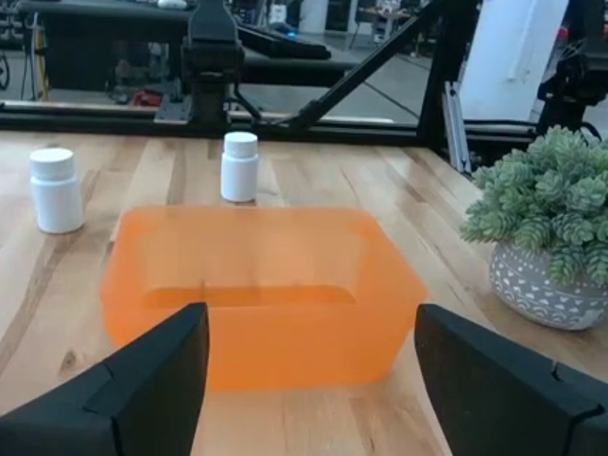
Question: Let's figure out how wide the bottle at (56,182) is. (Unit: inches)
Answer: Approximately 1.5 in.

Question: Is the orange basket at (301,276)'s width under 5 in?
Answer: no

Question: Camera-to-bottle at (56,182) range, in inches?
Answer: I'd estimate 16.2 in.

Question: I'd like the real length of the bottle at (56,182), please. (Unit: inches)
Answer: I'd put the bottle at (56,182) at 3.1 in.

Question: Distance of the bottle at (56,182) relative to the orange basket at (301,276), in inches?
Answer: I'd say 9.3 in.

